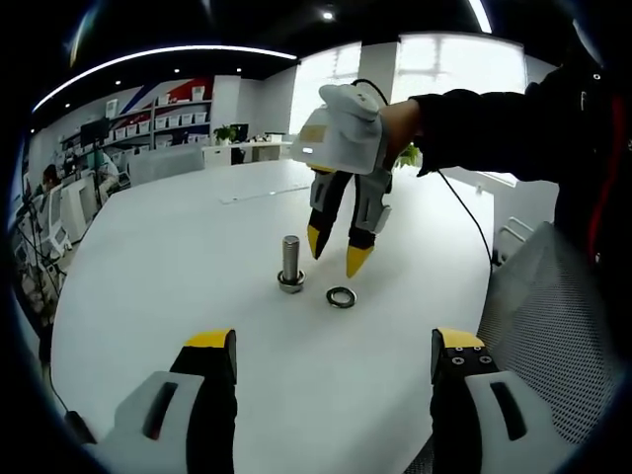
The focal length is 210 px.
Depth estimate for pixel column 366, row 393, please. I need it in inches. 5.6
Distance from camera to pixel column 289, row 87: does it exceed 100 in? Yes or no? Yes
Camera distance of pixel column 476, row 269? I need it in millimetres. 331
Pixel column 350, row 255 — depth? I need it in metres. 0.236
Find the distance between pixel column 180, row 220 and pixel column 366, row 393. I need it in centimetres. 47.3
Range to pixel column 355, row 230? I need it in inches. 8.9
